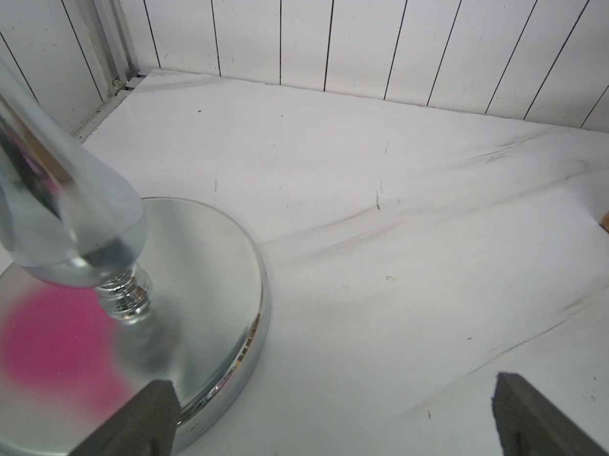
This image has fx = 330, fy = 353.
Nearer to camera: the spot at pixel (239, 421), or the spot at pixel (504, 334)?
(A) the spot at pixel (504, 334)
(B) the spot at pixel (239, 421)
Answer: B
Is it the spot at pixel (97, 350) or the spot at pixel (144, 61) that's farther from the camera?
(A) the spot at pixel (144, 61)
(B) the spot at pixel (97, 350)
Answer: A
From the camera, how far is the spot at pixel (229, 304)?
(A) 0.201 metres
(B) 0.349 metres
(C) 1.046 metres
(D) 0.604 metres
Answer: A
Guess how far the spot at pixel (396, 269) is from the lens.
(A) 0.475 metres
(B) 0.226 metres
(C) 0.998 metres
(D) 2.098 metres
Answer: B
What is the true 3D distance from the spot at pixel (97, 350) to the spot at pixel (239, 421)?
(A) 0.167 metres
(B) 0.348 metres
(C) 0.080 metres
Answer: C
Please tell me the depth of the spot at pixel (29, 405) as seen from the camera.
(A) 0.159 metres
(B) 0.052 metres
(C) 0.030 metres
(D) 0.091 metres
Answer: A
